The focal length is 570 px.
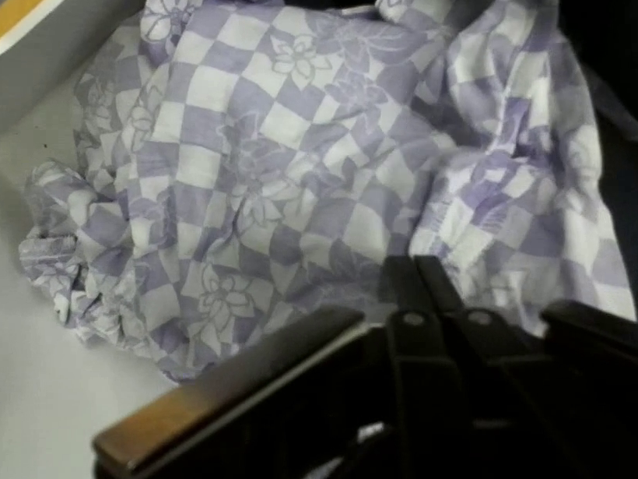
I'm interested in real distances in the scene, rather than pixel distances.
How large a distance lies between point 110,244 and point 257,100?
93 millimetres

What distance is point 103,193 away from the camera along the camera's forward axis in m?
0.248

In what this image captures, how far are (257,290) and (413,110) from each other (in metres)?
0.080

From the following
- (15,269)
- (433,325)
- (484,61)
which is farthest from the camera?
(15,269)

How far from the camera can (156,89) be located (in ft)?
0.703

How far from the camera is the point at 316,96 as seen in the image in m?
0.196

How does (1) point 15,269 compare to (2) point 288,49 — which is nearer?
(2) point 288,49

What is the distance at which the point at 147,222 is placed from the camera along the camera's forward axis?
21.3 centimetres

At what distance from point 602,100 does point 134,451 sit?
0.182 meters

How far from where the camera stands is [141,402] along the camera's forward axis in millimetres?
299

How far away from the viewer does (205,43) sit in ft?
0.671

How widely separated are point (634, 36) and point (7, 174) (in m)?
0.293

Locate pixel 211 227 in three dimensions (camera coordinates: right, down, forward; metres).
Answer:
(-0.038, -0.004, 0.203)

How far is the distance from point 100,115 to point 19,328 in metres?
0.104

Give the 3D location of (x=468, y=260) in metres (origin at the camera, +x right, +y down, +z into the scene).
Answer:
(0.043, 0.006, 0.165)

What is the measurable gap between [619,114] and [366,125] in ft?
0.283

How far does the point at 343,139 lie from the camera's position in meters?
0.190

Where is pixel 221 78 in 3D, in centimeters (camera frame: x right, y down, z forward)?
(-3.5, -5.7, 20.2)

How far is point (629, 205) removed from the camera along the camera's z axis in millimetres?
184

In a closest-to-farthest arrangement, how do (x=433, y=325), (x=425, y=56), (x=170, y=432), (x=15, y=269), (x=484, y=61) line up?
(x=170, y=432), (x=433, y=325), (x=484, y=61), (x=425, y=56), (x=15, y=269)

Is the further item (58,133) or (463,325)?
(58,133)

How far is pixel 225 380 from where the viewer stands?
10.0 centimetres
